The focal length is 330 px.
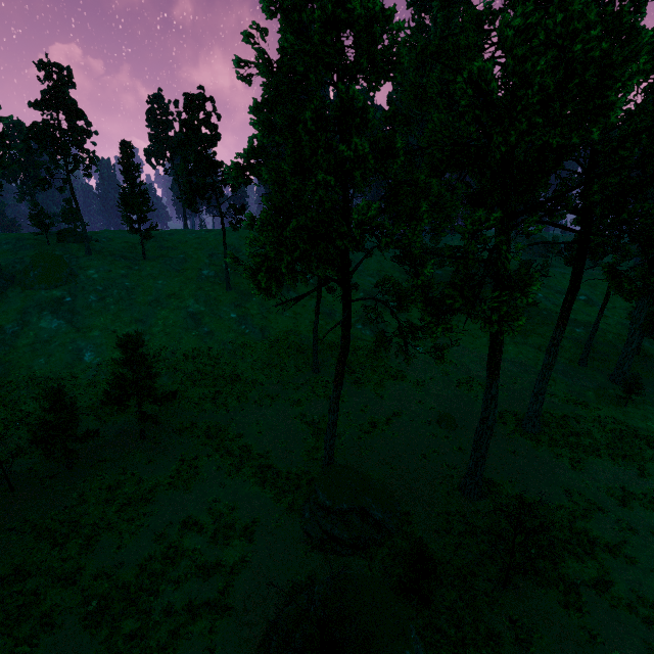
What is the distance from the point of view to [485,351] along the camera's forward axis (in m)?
39.5

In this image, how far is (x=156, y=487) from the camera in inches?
840

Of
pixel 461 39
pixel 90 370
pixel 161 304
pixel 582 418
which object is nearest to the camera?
pixel 461 39

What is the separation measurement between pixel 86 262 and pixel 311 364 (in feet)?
119

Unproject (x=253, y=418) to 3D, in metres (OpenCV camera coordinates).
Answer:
(-6.47, 8.09, 28.94)

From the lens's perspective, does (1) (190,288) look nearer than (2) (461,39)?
No

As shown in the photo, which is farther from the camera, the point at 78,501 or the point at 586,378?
the point at 586,378

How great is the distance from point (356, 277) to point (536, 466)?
3947cm

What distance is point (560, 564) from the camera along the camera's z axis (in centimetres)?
1719

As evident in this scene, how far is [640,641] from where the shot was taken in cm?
1423

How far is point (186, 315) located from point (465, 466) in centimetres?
3514

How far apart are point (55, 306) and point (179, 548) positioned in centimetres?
3381

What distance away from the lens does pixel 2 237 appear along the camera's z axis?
162ft

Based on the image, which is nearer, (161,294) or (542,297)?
(161,294)

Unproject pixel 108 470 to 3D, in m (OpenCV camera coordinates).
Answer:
(-14.73, 9.69, 22.08)

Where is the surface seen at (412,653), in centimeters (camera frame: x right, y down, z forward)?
(309, 1181, 1183)

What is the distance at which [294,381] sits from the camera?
33.9 metres

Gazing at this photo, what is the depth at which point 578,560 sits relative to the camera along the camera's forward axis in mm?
17469

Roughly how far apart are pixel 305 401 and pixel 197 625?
17636 millimetres

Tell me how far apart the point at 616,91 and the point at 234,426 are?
2951cm

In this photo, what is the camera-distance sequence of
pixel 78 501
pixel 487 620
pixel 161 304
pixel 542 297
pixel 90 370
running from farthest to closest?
pixel 542 297
pixel 161 304
pixel 90 370
pixel 78 501
pixel 487 620

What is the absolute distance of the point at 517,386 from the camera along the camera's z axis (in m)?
32.7

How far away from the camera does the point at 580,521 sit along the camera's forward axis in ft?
64.9
